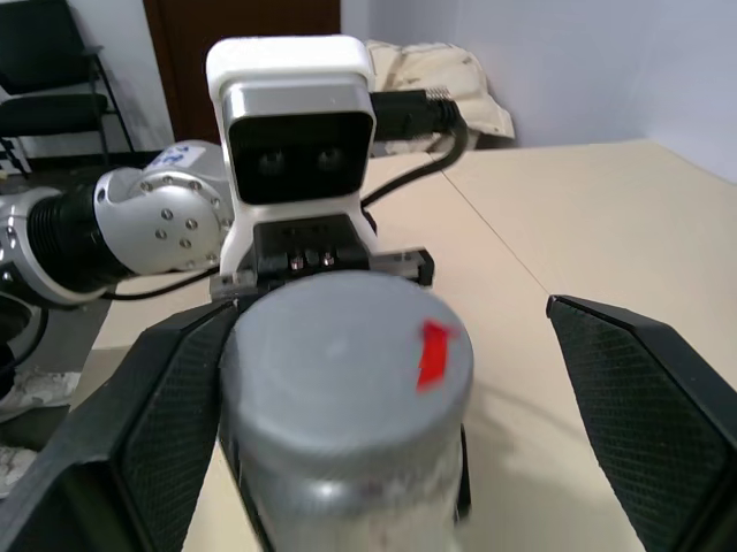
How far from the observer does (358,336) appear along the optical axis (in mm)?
87

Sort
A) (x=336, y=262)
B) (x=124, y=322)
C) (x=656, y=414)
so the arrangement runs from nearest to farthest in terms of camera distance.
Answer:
1. (x=656, y=414)
2. (x=336, y=262)
3. (x=124, y=322)

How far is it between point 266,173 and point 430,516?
0.101 metres

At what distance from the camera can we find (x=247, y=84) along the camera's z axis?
0.116 metres

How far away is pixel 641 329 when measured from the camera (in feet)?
0.243

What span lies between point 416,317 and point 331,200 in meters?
0.078

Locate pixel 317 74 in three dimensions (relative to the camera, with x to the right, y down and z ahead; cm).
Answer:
(-1.2, -5.3, 12.0)

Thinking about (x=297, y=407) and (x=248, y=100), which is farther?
(x=248, y=100)

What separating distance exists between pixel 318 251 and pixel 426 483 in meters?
0.081

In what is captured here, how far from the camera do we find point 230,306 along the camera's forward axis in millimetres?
94

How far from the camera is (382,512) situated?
7.7cm

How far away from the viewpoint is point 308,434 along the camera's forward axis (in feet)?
0.240

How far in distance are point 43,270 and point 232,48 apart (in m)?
0.176

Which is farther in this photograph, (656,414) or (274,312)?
(274,312)

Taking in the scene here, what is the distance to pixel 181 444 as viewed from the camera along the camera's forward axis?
0.069 metres

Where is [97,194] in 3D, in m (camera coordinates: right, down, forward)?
(-0.126, -0.037, 0.216)

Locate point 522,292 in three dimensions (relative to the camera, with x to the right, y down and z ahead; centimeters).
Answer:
(15.5, 1.9, 43.5)

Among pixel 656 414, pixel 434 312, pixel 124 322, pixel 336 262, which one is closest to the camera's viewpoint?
pixel 656 414

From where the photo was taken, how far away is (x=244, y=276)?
0.508ft

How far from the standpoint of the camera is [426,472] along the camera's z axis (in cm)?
7.9

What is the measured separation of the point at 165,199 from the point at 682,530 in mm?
215

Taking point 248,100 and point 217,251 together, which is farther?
point 217,251

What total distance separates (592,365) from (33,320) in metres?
0.296
